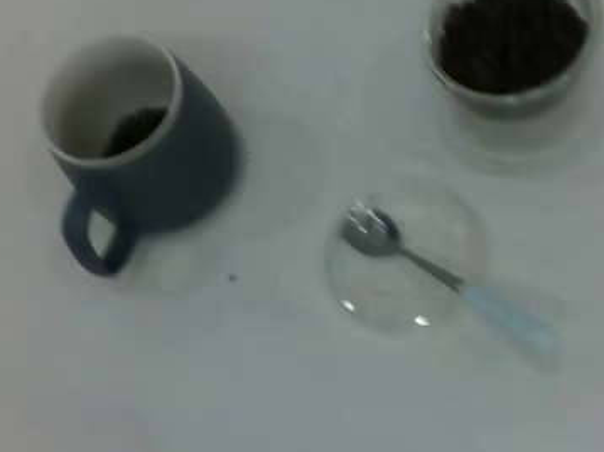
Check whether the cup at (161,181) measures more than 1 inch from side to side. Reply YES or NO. YES
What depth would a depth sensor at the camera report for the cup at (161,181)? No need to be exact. 21 inches
